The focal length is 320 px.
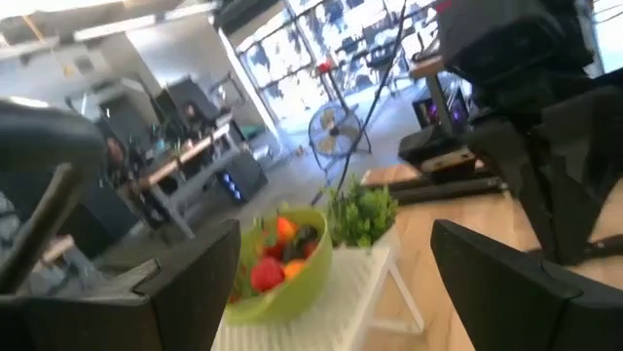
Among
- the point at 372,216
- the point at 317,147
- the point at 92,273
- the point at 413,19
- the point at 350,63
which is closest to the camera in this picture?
the point at 372,216

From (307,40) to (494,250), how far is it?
198.69 inches

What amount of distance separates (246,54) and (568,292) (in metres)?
5.509

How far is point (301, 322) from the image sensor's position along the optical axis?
322mm

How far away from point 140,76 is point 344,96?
2819 mm

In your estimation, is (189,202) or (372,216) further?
(189,202)

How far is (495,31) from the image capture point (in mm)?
154

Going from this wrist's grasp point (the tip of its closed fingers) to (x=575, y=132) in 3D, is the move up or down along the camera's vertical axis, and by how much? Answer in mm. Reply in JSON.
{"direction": "up", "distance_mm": 42}

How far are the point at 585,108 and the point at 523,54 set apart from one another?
0.042 meters

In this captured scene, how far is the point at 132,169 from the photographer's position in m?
3.267

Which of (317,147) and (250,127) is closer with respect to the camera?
(317,147)

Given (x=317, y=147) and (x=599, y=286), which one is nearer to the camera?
(x=599, y=286)

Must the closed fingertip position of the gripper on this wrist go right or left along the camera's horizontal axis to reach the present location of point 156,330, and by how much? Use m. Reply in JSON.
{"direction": "left", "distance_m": 0.039}

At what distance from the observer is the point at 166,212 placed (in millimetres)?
3199

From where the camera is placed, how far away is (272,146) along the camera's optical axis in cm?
478.1

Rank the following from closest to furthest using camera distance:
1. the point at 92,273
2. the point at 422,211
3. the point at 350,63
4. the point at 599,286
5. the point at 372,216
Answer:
the point at 599,286
the point at 372,216
the point at 422,211
the point at 92,273
the point at 350,63

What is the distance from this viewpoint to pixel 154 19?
13.397ft

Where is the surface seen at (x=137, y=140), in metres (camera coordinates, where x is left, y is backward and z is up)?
(1.981, -3.531, 0.423)

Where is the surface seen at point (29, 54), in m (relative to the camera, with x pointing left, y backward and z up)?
(3.080, -3.388, 1.348)

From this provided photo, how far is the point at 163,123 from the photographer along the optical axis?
3.652 metres

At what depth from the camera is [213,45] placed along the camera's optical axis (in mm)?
4721

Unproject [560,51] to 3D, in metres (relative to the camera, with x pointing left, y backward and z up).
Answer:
(-0.131, -0.166, 0.068)

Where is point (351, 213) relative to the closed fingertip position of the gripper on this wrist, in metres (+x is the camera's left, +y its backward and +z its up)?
(-0.047, -0.361, -0.032)

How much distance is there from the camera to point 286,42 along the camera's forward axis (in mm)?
4813

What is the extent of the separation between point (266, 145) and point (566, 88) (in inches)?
186.27

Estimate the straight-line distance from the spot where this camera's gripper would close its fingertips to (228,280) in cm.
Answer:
4.1

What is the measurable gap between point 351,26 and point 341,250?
15.065 feet
